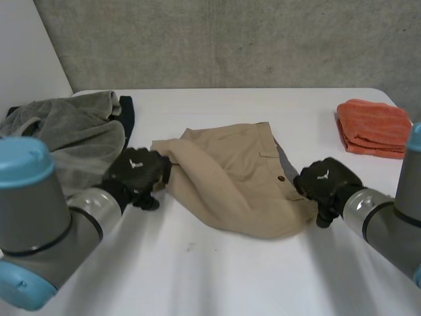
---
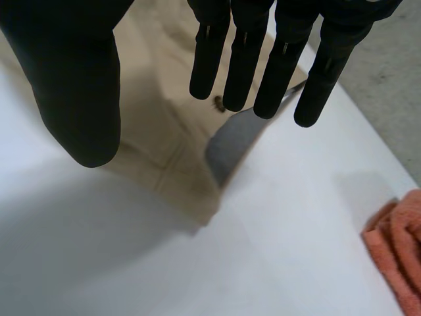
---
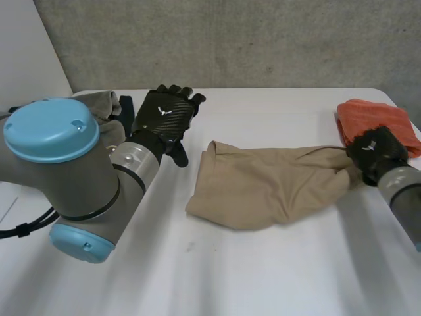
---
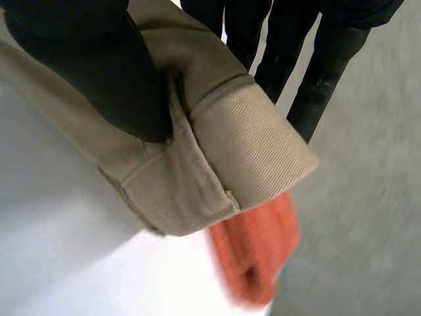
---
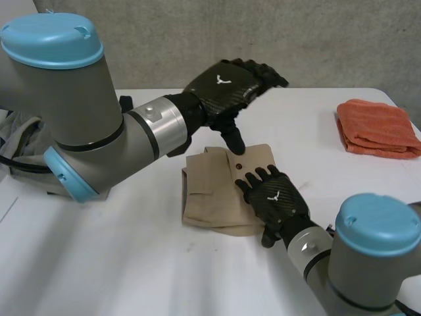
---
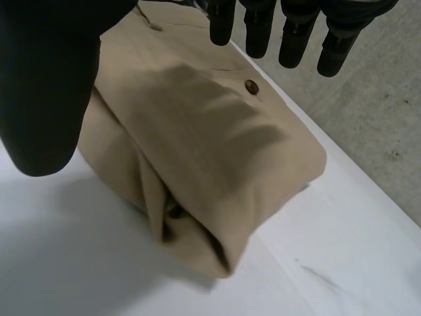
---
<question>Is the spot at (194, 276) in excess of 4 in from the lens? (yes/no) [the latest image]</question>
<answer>Yes.</answer>
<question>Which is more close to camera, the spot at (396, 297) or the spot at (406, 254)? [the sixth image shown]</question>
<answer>The spot at (396, 297), I think.</answer>
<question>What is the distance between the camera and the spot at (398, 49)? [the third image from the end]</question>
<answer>Somewhere near 19.8 in.</answer>
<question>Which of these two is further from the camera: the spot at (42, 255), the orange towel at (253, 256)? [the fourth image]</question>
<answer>The more distant is the orange towel at (253, 256).</answer>
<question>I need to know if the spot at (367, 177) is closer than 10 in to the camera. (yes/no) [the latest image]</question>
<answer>No.</answer>
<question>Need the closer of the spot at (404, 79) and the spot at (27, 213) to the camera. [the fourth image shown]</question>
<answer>The spot at (27, 213) is nearer the lens.</answer>
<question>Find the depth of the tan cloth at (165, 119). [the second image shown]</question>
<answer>Roughly 9.1 in.</answer>
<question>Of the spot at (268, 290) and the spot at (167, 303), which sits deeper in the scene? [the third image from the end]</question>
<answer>The spot at (268, 290) is the more distant one.</answer>
